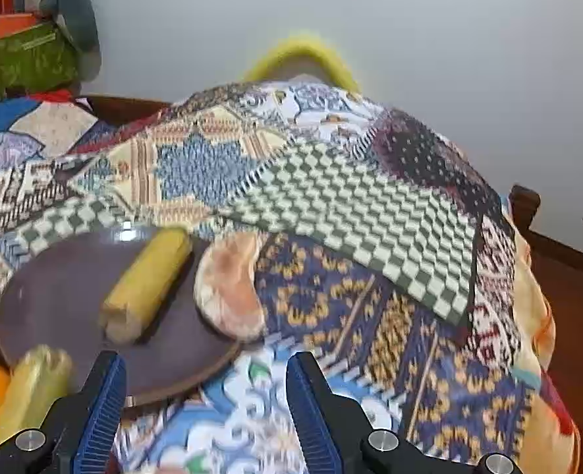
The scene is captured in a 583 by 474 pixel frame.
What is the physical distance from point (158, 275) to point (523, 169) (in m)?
1.48

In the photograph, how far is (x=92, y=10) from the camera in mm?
1371

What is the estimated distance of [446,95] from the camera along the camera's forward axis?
128.9 centimetres

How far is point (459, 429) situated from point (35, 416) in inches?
10.67

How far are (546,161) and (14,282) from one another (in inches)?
63.14

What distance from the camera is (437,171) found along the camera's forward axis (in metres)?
0.54

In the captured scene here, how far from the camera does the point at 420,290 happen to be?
358mm

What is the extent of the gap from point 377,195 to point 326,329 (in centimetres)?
23.2

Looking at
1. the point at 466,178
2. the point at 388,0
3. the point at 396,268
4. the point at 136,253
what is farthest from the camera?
the point at 388,0

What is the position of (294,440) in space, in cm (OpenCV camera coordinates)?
(0.6, 11.7, 21.7)

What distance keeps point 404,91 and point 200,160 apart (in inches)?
42.04

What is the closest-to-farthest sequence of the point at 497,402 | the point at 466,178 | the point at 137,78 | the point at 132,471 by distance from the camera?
1. the point at 132,471
2. the point at 497,402
3. the point at 466,178
4. the point at 137,78

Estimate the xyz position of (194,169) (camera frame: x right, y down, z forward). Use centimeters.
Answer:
(-11.4, -8.1, 47.0)

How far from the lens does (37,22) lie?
4.069ft

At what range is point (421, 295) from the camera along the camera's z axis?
35.7cm

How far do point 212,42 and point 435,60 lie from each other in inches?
31.45

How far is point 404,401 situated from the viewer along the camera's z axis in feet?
0.86

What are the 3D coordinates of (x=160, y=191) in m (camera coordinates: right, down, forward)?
(-0.142, -0.051, 0.429)

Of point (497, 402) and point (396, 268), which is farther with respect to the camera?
point (396, 268)

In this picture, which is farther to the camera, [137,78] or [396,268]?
[137,78]

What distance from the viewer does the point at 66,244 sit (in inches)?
12.48

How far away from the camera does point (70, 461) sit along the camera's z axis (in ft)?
0.20

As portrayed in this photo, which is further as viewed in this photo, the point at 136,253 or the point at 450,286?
the point at 450,286
